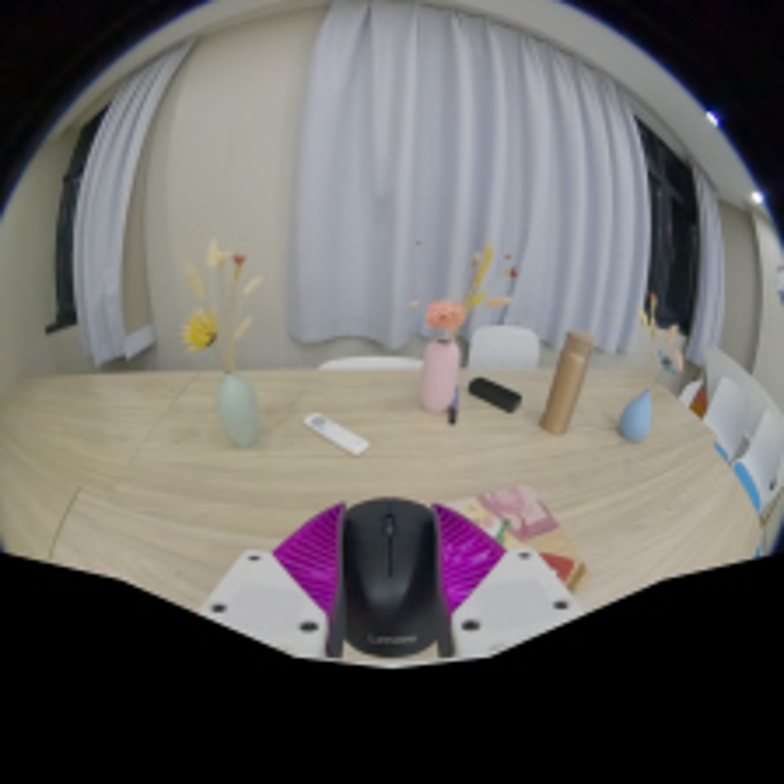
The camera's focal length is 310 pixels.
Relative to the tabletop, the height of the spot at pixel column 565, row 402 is 8 cm.
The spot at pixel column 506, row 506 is 0 cm above the tabletop.
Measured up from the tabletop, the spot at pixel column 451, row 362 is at 12 cm.
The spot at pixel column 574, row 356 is 17 cm above the tabletop.
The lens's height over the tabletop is 34 cm.
